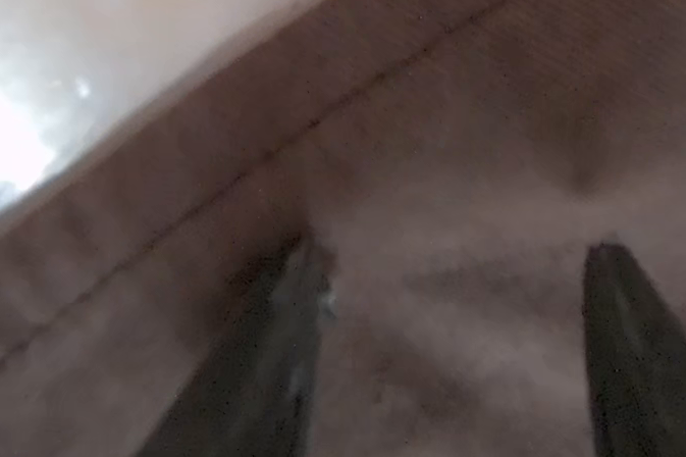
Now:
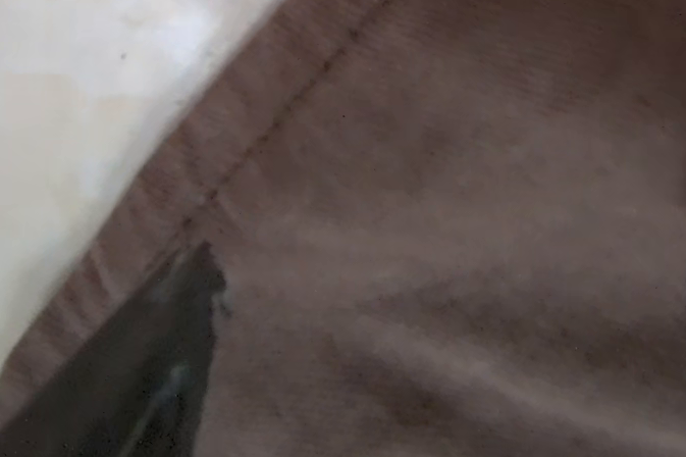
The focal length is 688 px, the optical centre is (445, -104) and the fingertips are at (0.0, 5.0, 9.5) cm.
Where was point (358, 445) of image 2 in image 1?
[380, 445]
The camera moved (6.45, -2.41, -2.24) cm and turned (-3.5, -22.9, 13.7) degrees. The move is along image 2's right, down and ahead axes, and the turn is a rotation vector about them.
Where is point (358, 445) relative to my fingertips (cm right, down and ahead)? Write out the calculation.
Match in image 1: (380, 445)
Lens distortion: small
Without the rotation = (380, 445) rotated by (3.5, 22.9, -13.7) degrees = (792, 387)
Disparity in x = 792 − 358 = 434 px
Pixels from centre = 792 − 445 = 347 px
Depth = (focal length × move right − pixels from centre × move ahead) / disparity = (688 × 6.45 − 347 × (-2.24)) / 434 = (4437.6 − (-777.28)) / 434 = 5214.88 / 434 = 12.0 cm
Right of the camera ≈ -1.5 cm
Down from the camera ≈ 9.0 cm
Offset = (right, down, depth) − fingertips = (-1.5, 9.0, 12.0) − (0.0, 5.0, 9.5) = (-1.5, 4.0, 2.5) cm
Between the fingers? no
